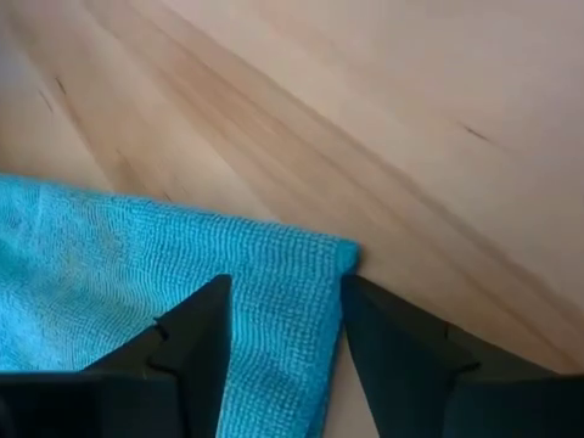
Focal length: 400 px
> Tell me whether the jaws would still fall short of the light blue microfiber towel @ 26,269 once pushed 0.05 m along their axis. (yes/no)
Yes
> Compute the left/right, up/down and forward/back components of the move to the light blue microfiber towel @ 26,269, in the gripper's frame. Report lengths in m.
Shift 0.114 m to the left, 0.026 m down and 0.063 m forward.
